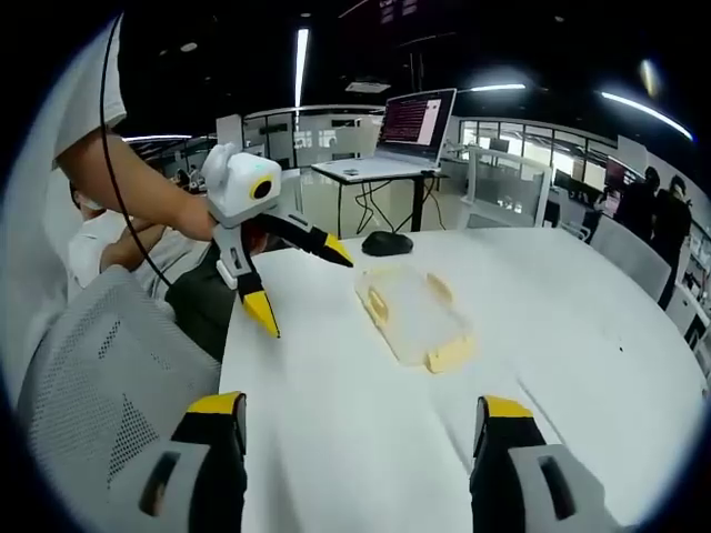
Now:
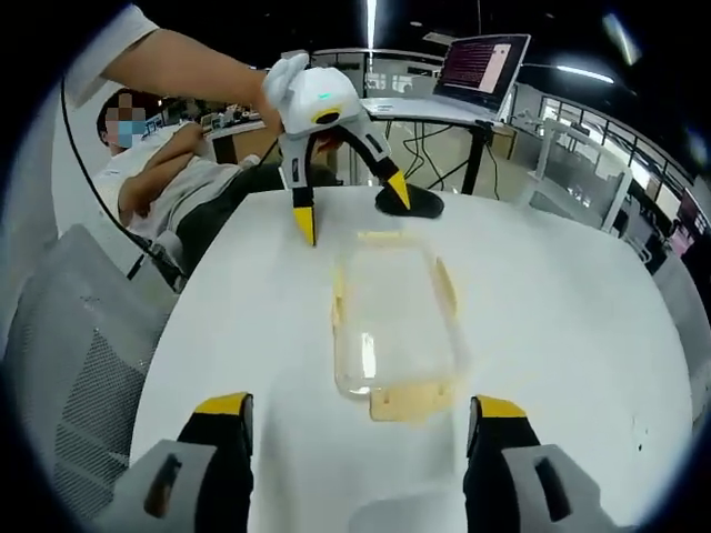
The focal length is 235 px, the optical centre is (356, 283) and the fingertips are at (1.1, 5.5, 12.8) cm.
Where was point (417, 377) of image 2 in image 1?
[449, 339]
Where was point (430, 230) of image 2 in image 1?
[410, 260]
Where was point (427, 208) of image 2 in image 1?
[399, 246]
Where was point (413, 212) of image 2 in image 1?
[394, 250]
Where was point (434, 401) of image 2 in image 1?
[463, 348]
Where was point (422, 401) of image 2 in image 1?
[458, 350]
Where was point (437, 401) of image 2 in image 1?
[464, 348]
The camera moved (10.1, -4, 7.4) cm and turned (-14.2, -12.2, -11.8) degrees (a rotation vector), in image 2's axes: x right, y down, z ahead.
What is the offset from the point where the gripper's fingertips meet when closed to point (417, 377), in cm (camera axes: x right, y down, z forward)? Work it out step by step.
In image 1: (449, 339)
Lens distortion: small
With the camera's turn undone = (449, 339) rotated by (14.2, 12.2, 11.8) degrees = (499, 307)
Disparity in x = 499 - 417 = 82 px
Pixels from centre = 499 - 356 = 143 px
Depth = (focal length * move right - pixels from centre * move ahead) / disparity = (235 * 10.1 - 143 * 7.4) / 82 = (2373.5 - 1058.2) / 82 = 1315.3 / 82 = 16.0 cm
Right of the camera: about 4.5 cm
Down from the camera: about 7.0 cm
Offset = (right, down, depth) - fingertips = (4.5, 7.0, 16.0) - (1.1, 5.5, 12.8) = (3.4, 1.5, 3.2) cm
Between the fingers? no
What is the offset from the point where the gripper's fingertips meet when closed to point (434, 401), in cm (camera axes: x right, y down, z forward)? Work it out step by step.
In image 1: (463, 348)
Lens distortion: large, but it mostly cancels out here
With the camera's turn undone = (463, 348) rotated by (14.2, 12.2, 11.8) degrees = (512, 320)
Disparity in y = 320 - 401 = -81 px
Pixels from centre = 320 - 283 = 37 px
Depth = (focal length * move down - pixels from centre * move ahead) / disparity = (235 * (-4) - 37 * 7.4) / (-81) = (-940 - 273.8) / (-81) = -1213.8 / (-81) = 15.0 cm
Right of the camera: about 5.7 cm
Down from the camera: about 8.7 cm
Offset = (right, down, depth) - fingertips = (5.7, 8.7, 15.0) - (1.1, 5.5, 12.8) = (4.6, 3.2, 2.2) cm
Between the fingers? no
